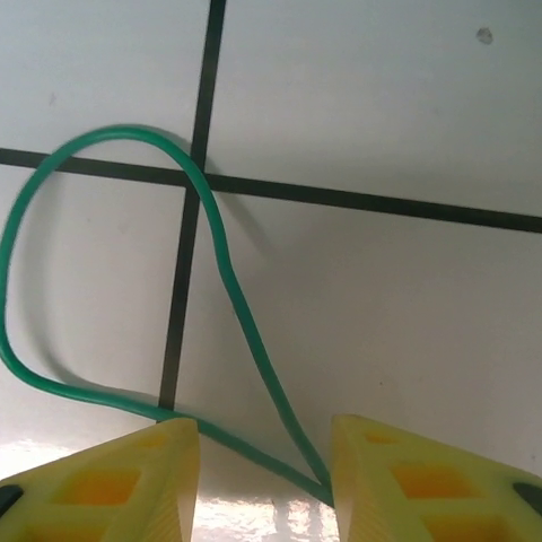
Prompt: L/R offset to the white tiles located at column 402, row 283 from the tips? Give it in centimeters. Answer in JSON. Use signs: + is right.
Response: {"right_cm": 3.3}

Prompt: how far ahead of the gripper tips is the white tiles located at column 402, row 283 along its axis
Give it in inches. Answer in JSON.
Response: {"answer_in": 1.0}

